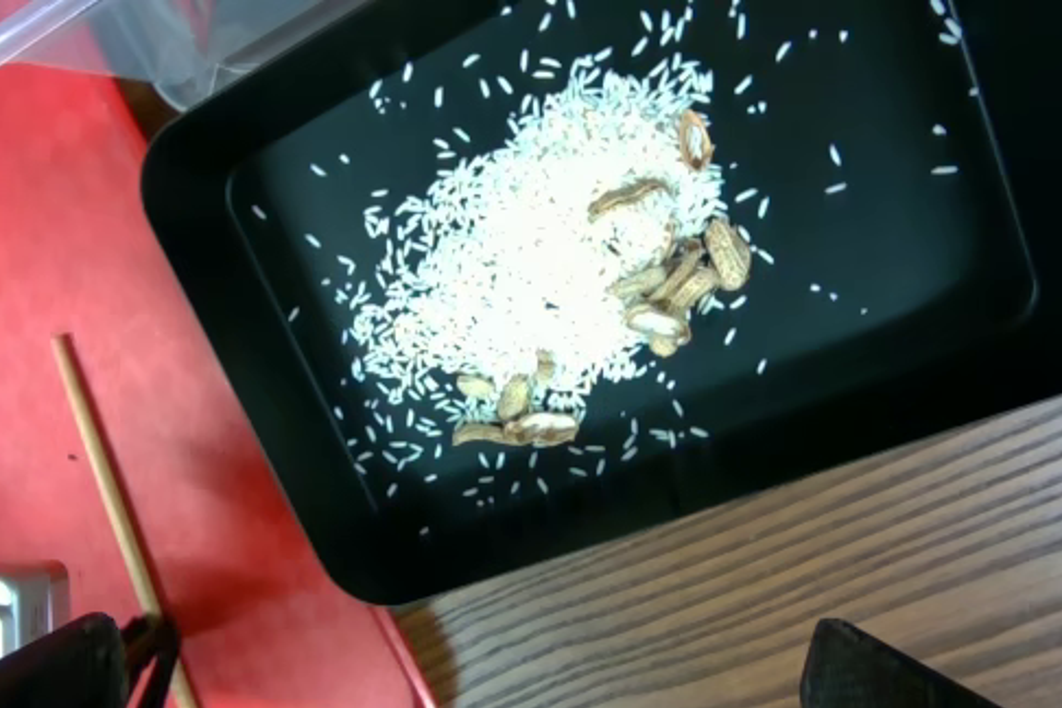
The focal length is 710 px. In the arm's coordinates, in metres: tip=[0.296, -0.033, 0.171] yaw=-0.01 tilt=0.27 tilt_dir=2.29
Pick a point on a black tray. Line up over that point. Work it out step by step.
Black tray: pixel (986, 265)
Where the gripper would land: (551, 378)
Error right in the image ≈ 0.141 m
Error up in the image ≈ 0.043 m
Image right, in the arm's axes = (cos(yaw), sin(yaw)) = (cos(-0.01), sin(-0.01)) = (1.000, -0.010)
Image up, in the arm's axes = (-sin(yaw), cos(yaw)) = (0.010, 1.000)
Move = error right · image right + error up · image up = 0.141 · (1.000, -0.010) + 0.043 · (0.010, 1.000) = (0.141, 0.042) m
Goal = tip + move = (0.296, -0.033) + (0.141, 0.042) = (0.437, 0.009) m
Length of the move = √(0.141² + 0.042²) = 0.147 m
Lined up before the move (within 0.02 m)? 0.147 ≥ 0.02, so no
